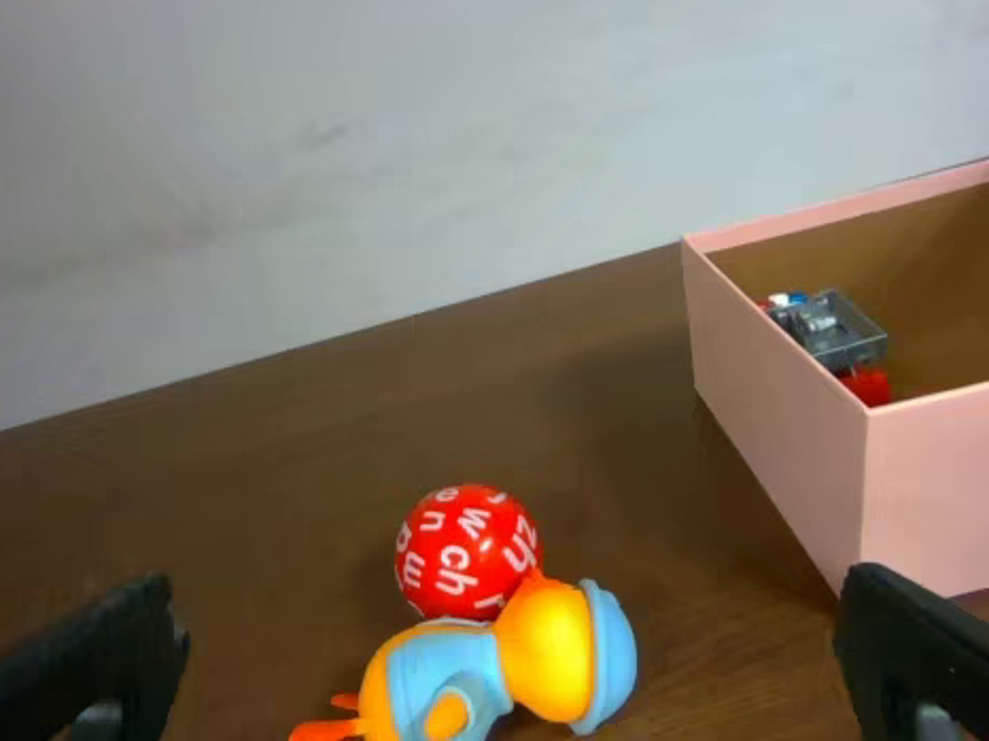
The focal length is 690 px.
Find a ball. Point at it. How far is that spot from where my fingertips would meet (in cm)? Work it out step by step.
Where the fingertips would meet: pixel (509, 604), depth ~ 9.5 cm
Ball: pixel (467, 550), depth ~ 28.7 cm
Forward = object depth - fingertip depth = 28.7 - 9.5 = 19.2 cm
Right of the fingertips ~ -1.9 cm
Down from the fingertips ~ 4.5 cm
Straight-line distance = sqrt(forward**2 + right**2 + down**2) = sqrt(19.2**2 + (-1.9)**2 + 4.5**2) = 19.8 cm
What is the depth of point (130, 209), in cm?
55.9
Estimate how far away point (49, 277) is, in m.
0.572
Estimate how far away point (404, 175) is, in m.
0.585
